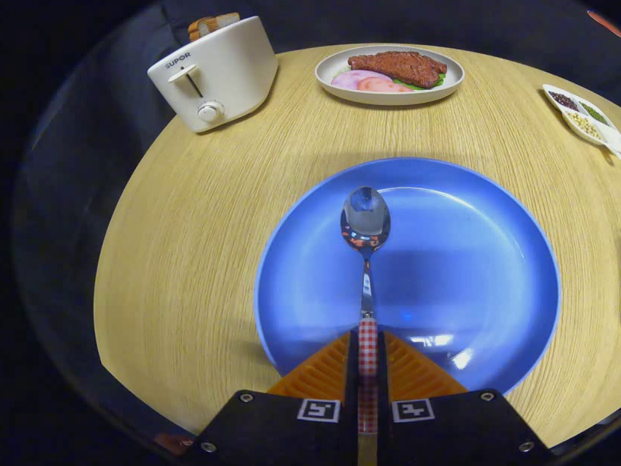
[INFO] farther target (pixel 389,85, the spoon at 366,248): pixel 389,85
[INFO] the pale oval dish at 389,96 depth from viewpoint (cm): 21
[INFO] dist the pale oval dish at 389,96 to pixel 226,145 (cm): 20
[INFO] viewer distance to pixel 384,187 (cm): 18
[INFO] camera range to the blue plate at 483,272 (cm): 14
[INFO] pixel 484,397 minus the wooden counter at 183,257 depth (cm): -18
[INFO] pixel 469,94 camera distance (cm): 22
